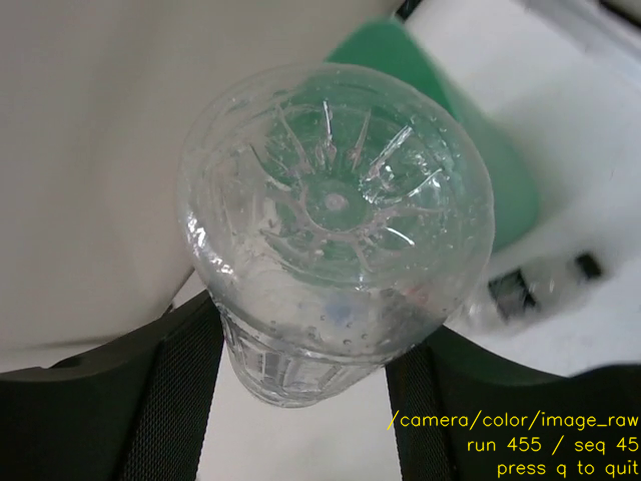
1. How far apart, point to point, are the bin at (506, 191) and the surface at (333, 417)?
~0.480 m
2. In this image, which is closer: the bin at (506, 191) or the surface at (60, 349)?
The bin at (506, 191) sits closer.
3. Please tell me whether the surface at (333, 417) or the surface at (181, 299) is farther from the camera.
The farther one is the surface at (181, 299).
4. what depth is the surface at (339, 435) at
Approximately 0.661 m.
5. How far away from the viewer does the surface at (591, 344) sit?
Its depth is about 0.436 m.
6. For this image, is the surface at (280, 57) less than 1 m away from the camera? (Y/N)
Y
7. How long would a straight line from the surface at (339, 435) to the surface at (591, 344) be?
approx 0.411 m
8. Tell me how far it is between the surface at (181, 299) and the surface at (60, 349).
approx 0.322 m
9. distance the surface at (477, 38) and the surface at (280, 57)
Looks like 0.303 m.
